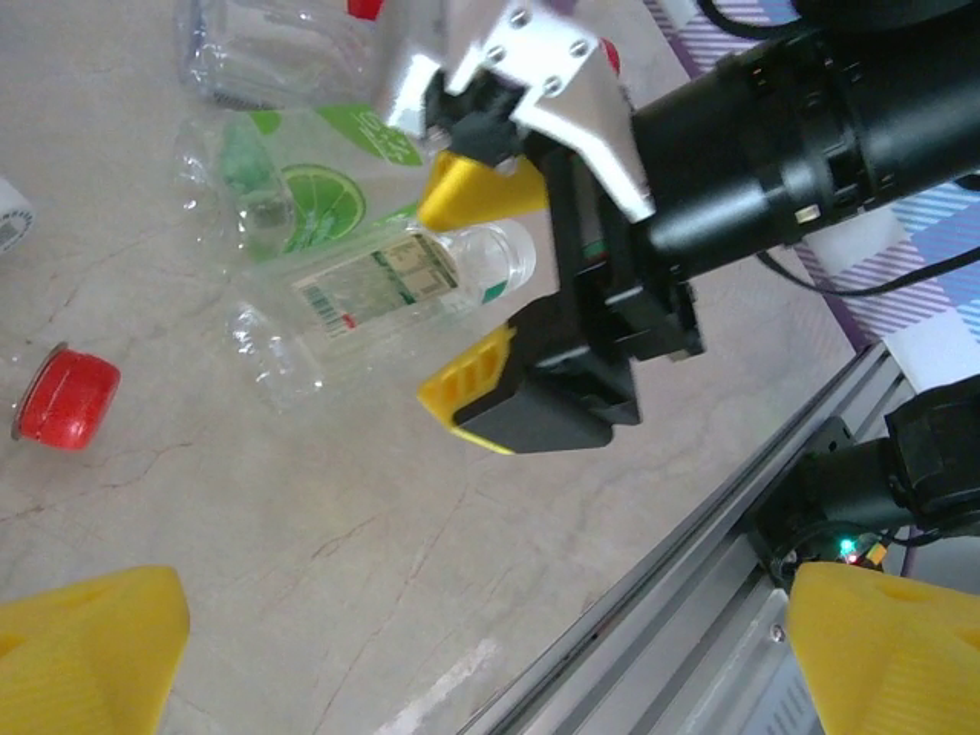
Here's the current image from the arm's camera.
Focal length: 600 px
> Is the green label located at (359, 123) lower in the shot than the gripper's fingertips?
No.
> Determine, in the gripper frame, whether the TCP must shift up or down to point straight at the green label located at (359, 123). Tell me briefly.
It's up in the gripper's frame.
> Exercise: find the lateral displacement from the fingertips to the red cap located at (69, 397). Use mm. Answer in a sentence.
In the left-right direction, the red cap located at (69, 397) is displaced from the claw by 125 mm left.
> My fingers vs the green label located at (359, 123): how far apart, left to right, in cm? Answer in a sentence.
Taken left-right from the claw, the green label located at (359, 123) is located 5.5 cm left.
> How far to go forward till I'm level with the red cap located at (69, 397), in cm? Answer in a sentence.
The red cap located at (69, 397) lies ahead of the gripper tips, along the gripper axis, by 9.0 cm.
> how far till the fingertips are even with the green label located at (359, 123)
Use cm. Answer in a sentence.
In the gripper's forward direction, the gap from the tips to the green label located at (359, 123) measures 22.0 cm.
